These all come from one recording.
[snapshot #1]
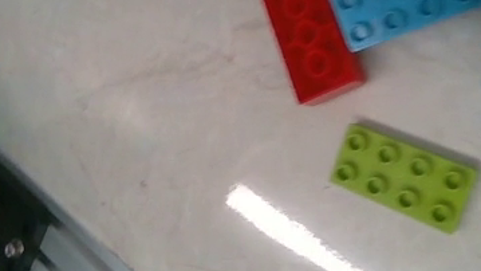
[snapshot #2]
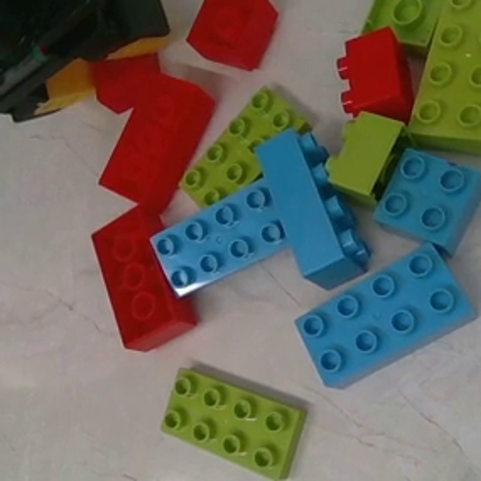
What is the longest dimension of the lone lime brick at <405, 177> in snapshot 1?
0.062 metres

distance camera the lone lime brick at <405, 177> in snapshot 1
0.247 metres

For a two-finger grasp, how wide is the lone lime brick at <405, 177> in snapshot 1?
0.031 metres

